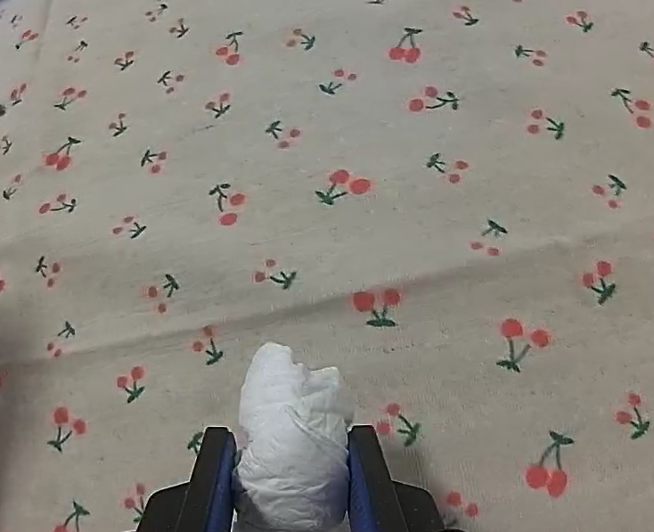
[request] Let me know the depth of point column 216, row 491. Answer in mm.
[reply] Roughly 89 millimetres.
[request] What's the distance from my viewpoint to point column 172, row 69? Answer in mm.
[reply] Roughly 228 millimetres.
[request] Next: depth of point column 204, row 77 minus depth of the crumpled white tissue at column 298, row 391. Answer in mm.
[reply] Roughly 103 millimetres.
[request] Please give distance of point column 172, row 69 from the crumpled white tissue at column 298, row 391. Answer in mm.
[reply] Roughly 172 millimetres.
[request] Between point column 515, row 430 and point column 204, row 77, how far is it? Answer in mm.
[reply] Roughly 181 millimetres.
